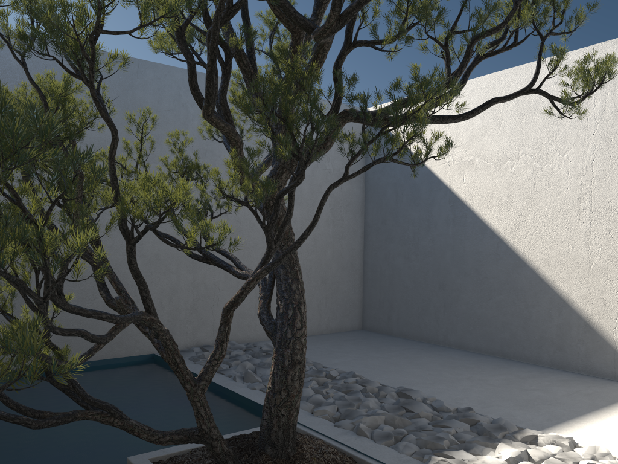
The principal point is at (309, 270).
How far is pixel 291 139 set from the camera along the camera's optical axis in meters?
1.75

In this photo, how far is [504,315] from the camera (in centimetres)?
513

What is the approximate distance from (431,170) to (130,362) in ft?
12.0

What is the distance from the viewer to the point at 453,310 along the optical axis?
18.4 ft

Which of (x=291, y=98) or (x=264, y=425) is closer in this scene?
(x=291, y=98)

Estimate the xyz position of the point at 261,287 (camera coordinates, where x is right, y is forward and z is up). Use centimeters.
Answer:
(-23, 257, -8)

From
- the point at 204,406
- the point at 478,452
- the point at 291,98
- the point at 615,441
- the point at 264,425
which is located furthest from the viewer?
the point at 615,441

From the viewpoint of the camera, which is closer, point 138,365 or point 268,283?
point 268,283

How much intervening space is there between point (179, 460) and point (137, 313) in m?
1.24

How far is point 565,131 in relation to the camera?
463cm

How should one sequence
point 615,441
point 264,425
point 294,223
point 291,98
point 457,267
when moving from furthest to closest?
point 294,223, point 457,267, point 615,441, point 264,425, point 291,98

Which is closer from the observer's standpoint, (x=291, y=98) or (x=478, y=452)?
(x=291, y=98)

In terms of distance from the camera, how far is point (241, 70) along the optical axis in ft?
7.54

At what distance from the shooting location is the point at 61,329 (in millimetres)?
1276

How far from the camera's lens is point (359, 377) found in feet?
13.7

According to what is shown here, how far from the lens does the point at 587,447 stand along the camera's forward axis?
2.80 m

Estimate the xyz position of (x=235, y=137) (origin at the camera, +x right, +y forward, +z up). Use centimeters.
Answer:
(-29, 213, 53)

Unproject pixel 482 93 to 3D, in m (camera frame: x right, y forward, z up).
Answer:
(1.72, 5.28, 1.75)

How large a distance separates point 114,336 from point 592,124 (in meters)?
4.35

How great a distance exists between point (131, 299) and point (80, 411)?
523 mm

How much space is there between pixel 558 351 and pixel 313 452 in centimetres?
305

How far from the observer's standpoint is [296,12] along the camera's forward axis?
1.71m

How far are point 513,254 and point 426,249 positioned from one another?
1059 millimetres
